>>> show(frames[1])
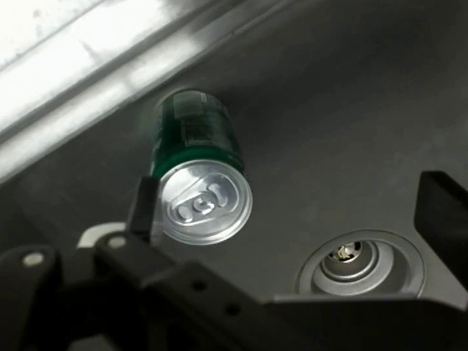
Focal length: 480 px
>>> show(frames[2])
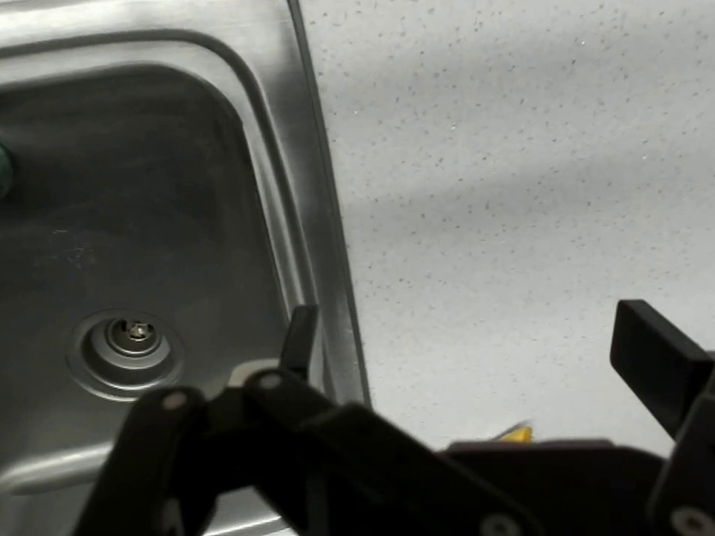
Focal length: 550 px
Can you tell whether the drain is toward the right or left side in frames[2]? Left.
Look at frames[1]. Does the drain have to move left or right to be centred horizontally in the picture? Left.
